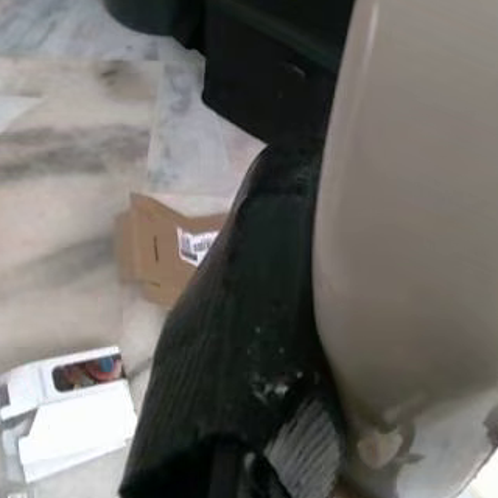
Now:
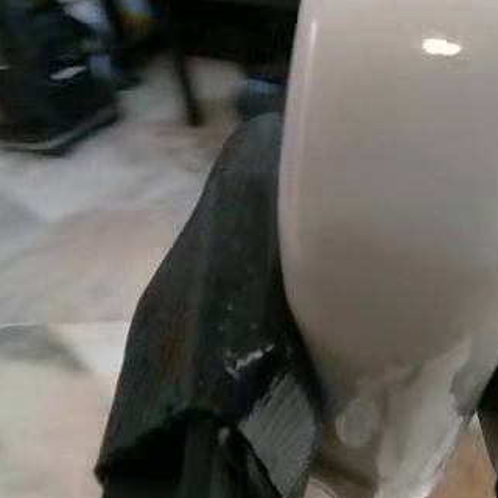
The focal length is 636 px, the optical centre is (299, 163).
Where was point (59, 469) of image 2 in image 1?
out of view
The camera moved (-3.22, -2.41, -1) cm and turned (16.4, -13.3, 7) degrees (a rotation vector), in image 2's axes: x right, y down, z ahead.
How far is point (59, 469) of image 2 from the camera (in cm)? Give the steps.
Same point in image 1: out of view, so can't triangulate
Depth ≈ 87.5 cm
